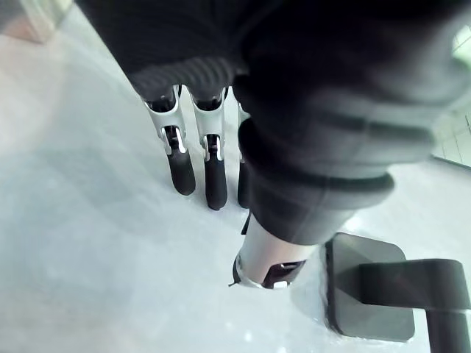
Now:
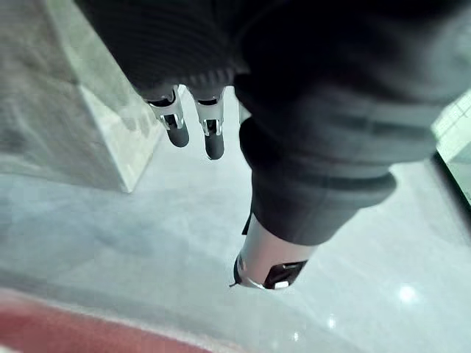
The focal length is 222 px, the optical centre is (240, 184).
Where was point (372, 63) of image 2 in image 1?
on the gripper
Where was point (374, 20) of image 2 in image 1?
on the gripper
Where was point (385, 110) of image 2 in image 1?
on the gripper
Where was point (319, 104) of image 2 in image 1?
on the gripper
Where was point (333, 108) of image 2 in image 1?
on the gripper
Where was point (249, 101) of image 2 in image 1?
on the gripper
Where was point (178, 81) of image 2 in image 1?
on the gripper
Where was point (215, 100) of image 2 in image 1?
on the gripper
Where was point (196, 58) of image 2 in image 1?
on the gripper
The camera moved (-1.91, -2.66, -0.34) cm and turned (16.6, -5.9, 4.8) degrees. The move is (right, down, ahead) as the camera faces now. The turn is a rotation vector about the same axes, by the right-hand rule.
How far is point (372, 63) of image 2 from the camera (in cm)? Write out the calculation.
Same point in image 1: it moves with the camera, so can't triangulate
Depth by eye: about 4.3 cm
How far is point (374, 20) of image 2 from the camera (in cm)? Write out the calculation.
Same point in image 1: it moves with the camera, so can't triangulate
Depth by eye: about 4.1 cm
